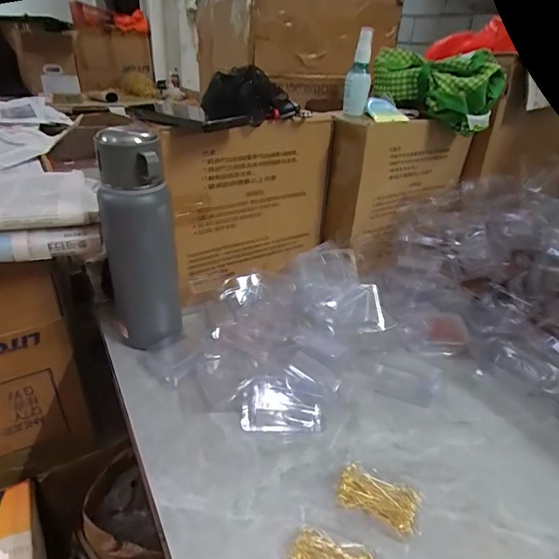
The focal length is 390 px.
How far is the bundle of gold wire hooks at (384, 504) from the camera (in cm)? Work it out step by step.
Edges: (338, 479), (416, 516)
True span ≈ 8.0 cm
Span in the image = √((416 − 338)² + (516 − 479)²) = 86 px
Depth = focal length × true span / span in the image = 390 × 8.0 / 86 = 36.3 cm
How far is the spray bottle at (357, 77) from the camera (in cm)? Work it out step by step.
Edges: (367, 26), (352, 116)
True span ≈ 14.3 cm
Span in the image = √((367 − 352)² + (116 − 26)²) = 91 px
Depth = focal length × true span / span in the image = 390 × 14.3 / 91 = 61.3 cm
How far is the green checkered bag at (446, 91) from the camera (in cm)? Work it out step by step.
Edges: (372, 90), (502, 93)
True span ≈ 22.2 cm
Span in the image = √((502 − 372)² + (93 − 90)²) = 130 px
Depth = focal length × true span / span in the image = 390 × 22.2 / 130 = 66.6 cm
